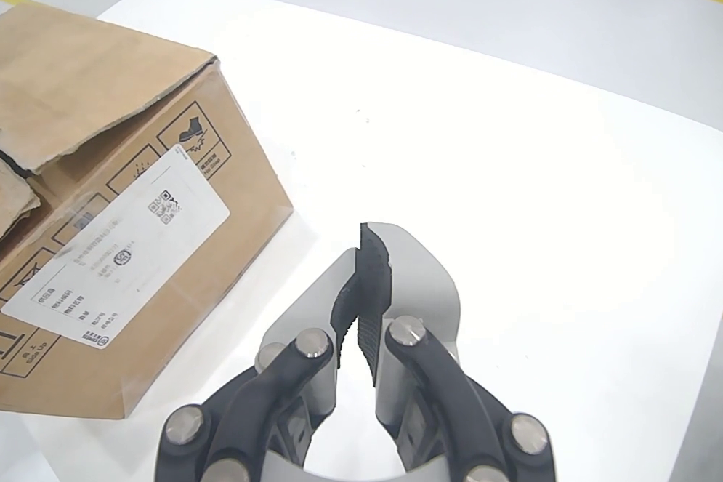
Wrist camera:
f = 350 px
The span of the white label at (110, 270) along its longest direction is 13.2 cm.
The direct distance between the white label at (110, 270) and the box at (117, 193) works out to 5.2 cm.
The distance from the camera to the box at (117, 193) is 20.3 cm.
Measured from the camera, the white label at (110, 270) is 22.0 cm away.
